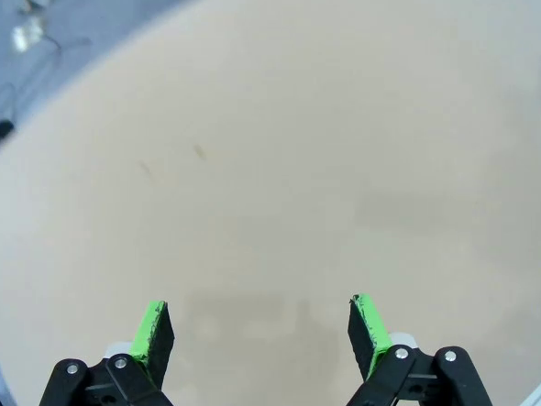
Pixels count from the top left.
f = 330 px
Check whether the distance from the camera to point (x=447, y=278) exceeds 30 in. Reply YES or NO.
NO
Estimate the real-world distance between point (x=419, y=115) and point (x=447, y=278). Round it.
6 in
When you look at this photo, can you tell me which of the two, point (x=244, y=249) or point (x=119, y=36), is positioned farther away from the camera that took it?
point (x=119, y=36)
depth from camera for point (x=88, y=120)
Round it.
14 in
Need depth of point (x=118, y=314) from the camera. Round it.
11 in
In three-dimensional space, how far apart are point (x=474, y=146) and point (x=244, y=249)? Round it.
10 in
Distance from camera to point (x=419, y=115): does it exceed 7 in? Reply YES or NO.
YES
